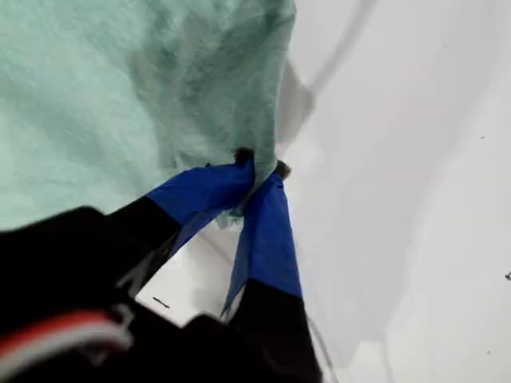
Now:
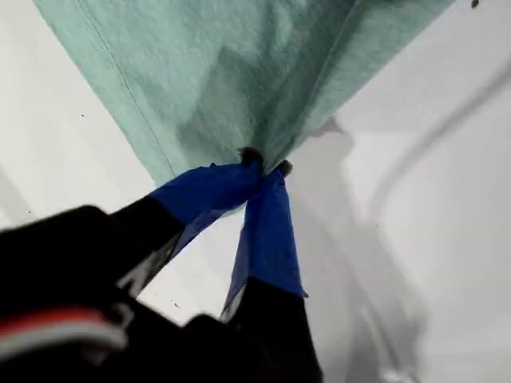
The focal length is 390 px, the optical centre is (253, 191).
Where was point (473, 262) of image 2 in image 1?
[227, 233]
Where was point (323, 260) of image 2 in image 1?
[167, 267]
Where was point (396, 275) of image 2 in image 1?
[204, 258]
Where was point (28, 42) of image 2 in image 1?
out of view
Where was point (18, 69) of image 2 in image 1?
out of view
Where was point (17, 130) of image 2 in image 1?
out of view
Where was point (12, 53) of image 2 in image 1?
out of view
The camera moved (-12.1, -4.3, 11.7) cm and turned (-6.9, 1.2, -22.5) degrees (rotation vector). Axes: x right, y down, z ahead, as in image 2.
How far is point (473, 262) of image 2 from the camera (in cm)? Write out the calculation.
Match in image 1: (227, 233)
Lens distortion: small
With the camera's turn undone = (227, 233) rotated by (6.9, -1.2, 22.5) degrees = (214, 172)
Parallax in x = 214 - 473 = -259 px
Pixels from centre = 214 - 253 = -39 px
Depth = (focal length * move right - pixels from centre * move ahead) / parallax = (390 * (-12.1) - (-39) * 11.7) / (-259) = (-4719 - (-456.3)) / (-259) = -4262.7 / (-259) = 16.5 cm
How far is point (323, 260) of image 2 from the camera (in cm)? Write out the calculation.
Match in image 1: (167, 267)
Lens distortion: small
With the camera's turn undone = (167, 267) rotated by (6.9, -1.2, 22.5) degrees = (146, 181)
Parallax in x = 146 - 323 = -177 px
Pixels from centre = 146 - 253 = -107 px
Depth = (focal length * move right - pixels from centre * move ahead) / parallax = (390 * (-12.1) - (-107) * 11.7) / (-177) = (-4719 - (-1251.9)) / (-177) = -3467.1 / (-177) = 19.6 cm
